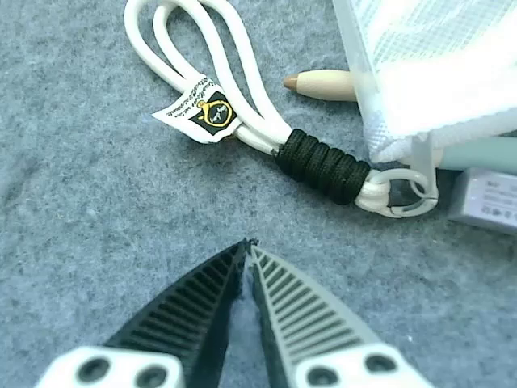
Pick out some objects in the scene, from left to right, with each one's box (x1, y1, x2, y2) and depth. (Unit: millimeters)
- white paracord lanyard: [124, 0, 437, 218]; 133 mm
- gray box: [448, 167, 517, 234]; 124 mm

